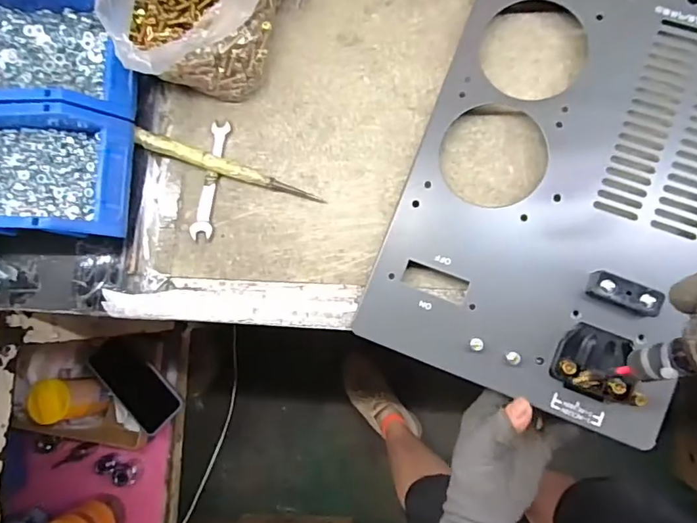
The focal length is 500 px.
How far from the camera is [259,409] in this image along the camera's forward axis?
1.164 m

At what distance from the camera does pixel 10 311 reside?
18.76 inches

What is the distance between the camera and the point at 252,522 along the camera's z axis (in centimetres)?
115.8

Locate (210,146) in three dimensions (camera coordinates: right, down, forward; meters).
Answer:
(-0.131, -0.109, 0.468)

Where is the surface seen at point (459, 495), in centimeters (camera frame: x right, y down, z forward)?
(9.0, 19.1, 40.9)

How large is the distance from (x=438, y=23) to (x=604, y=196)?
21.0cm

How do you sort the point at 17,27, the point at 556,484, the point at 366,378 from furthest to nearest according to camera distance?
the point at 366,378 → the point at 556,484 → the point at 17,27

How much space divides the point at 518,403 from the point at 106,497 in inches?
31.27

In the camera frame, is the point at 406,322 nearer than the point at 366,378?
Yes

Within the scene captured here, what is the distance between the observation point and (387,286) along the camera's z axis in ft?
1.378

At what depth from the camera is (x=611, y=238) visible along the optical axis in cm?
40.3

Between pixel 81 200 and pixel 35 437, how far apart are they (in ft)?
2.016

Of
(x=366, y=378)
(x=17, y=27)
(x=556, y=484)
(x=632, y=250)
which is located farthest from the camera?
(x=366, y=378)

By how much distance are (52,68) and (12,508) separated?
745 mm

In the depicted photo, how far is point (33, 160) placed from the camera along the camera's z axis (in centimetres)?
44.0

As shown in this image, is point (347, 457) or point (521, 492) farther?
point (347, 457)

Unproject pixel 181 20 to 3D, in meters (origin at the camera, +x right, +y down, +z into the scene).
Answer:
(-0.149, -0.215, 0.440)

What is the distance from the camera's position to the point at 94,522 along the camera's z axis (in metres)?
0.774

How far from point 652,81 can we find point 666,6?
0.207 feet

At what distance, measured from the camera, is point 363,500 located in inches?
47.00

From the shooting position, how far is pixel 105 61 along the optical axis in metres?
0.440

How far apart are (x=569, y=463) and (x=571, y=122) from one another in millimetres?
924

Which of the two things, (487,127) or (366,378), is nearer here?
(487,127)
